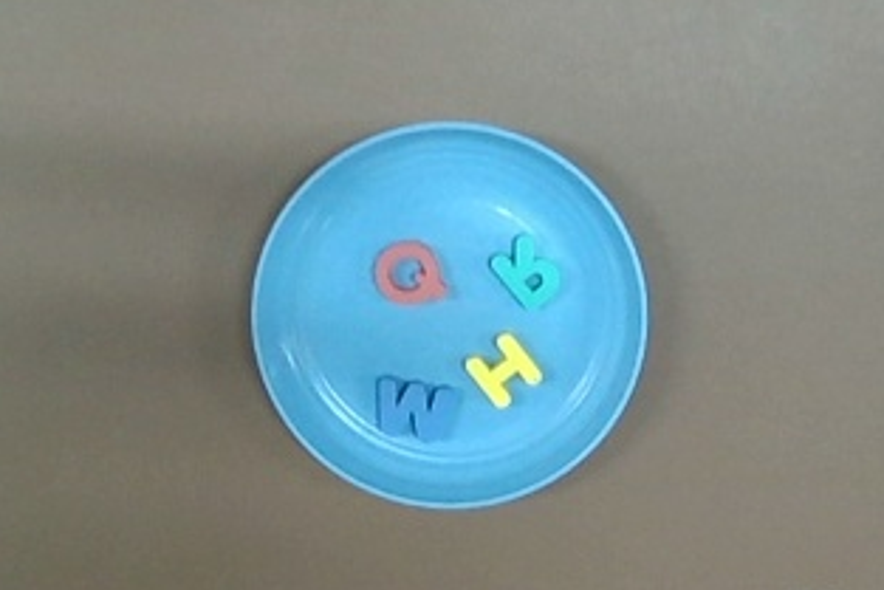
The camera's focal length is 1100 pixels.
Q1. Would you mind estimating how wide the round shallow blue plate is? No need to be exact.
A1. For the round shallow blue plate, the width is 8 inches.

